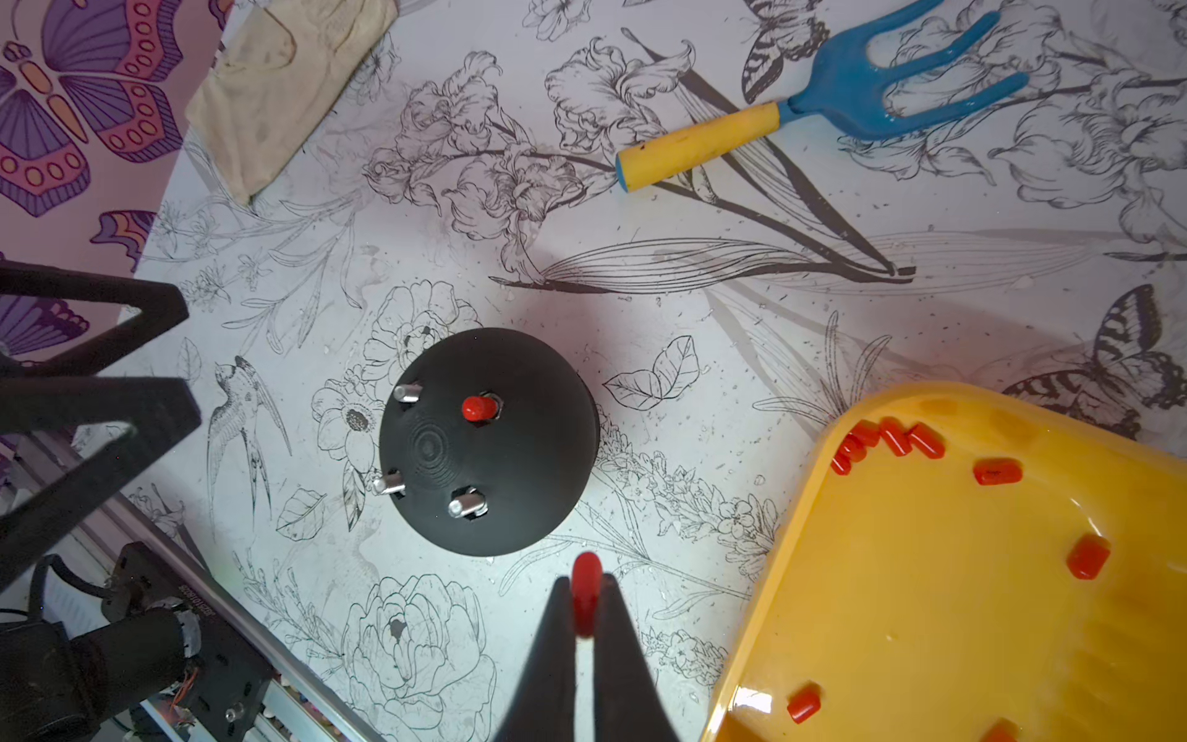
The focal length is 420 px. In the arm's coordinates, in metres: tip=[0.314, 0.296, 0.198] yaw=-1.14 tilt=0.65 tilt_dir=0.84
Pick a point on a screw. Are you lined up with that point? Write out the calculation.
Screw: at (405, 392)
Going straight down, the gripper lands at: (585, 602)
Gap right in the image: about -0.105 m
Gap up in the image: about 0.049 m
Image right, in the arm's axes = (cos(yaw), sin(yaw)) = (cos(-1.14), sin(-1.14)) = (0.418, -0.909)
Image up, in the arm's axes = (-sin(yaw), cos(yaw)) = (0.909, 0.418)
Move = gap right * image right + gap up * image up = -0.105 * (0.418, -0.909) + 0.049 * (0.909, 0.418) = (0.001, 0.116) m
Target = tip + move = (0.314, 0.296) + (0.001, 0.116) = (0.315, 0.412) m
Distance to move = sqrt(0.001^2 + 0.116^2) = 0.116 m
Lined up (within 0.02 m)? 0.116 >= 0.02, so no
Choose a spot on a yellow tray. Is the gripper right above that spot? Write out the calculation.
Yellow tray: at (921, 604)
Going straight down, the gripper lands at: (585, 602)
Gap right in the image: about 0.137 m
Gap up in the image: about -0.052 m
Image right, in the arm's axes = (cos(yaw), sin(yaw)) = (cos(-1.14), sin(-1.14)) = (0.418, -0.909)
Image up, in the arm's axes = (-sin(yaw), cos(yaw)) = (0.909, 0.418)
Move = gap right * image right + gap up * image up = 0.137 * (0.418, -0.909) + (-0.052) * (0.909, 0.418) = (0.010, -0.146) m
Target = tip + move = (0.314, 0.296) + (0.010, -0.146) = (0.324, 0.150) m
Distance to move = sqrt(0.010^2 + (-0.146)^2) = 0.146 m
Lined up (within 0.02 m)? 0.146 >= 0.02, so no
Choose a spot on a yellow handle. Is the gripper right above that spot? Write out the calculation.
Yellow handle: at (686, 148)
Going straight down, the gripper lands at: (585, 602)
Gap right in the image: about 0.018 m
Gap up in the image: about 0.200 m
Image right, in the arm's axes = (cos(yaw), sin(yaw)) = (cos(-1.14), sin(-1.14)) = (0.418, -0.909)
Image up, in the arm's axes = (-sin(yaw), cos(yaw)) = (0.909, 0.418)
Move = gap right * image right + gap up * image up = 0.018 * (0.418, -0.909) + 0.200 * (0.909, 0.418) = (0.189, 0.067) m
Target = tip + move = (0.314, 0.296) + (0.189, 0.067) = (0.503, 0.363) m
Distance to move = sqrt(0.189^2 + 0.067^2) = 0.201 m
Lined up (within 0.02 m)? 0.201 >= 0.02, so no
